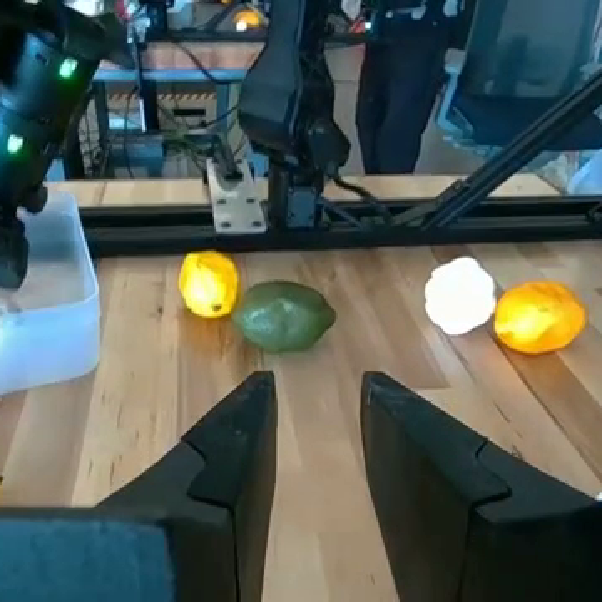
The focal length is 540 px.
From the jaws, how far left or right is the garlic bulb at <459, 291> (centimetres)? Use a full sentence.
The side offset from the fingertips to the garlic bulb at <459, 291> works out to 13.3 cm right.
Given the gripper's current pointing direction, how far ahead of the fingertips is the garlic bulb at <459, 291> (centimetres)? Use a full sentence.
The along-axis distance from the fingertips to the garlic bulb at <459, 291> works out to 30.5 cm.
In the left-right direction, how far is the green fruit at <283, 315> from the fingers (centimetres)? Use a full sentence.
Centering the tool tip on the green fruit at <283, 315> calls for a sideways translation of 0.5 cm left.
